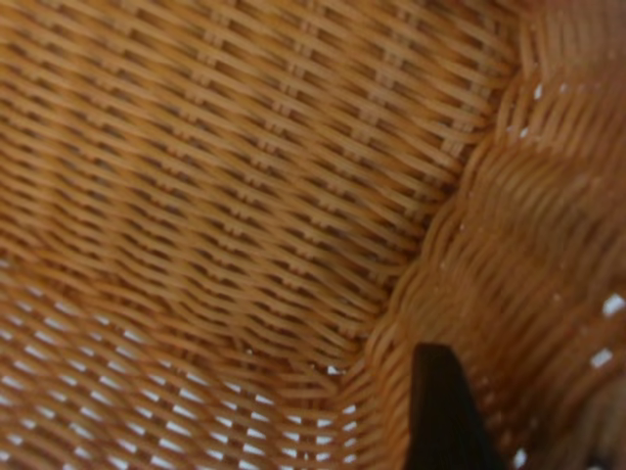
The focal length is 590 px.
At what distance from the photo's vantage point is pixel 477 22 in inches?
6.35

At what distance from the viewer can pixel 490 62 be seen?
16.2 cm

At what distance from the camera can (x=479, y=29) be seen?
0.529ft

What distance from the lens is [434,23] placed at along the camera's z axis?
163mm

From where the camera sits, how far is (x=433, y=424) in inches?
3.75
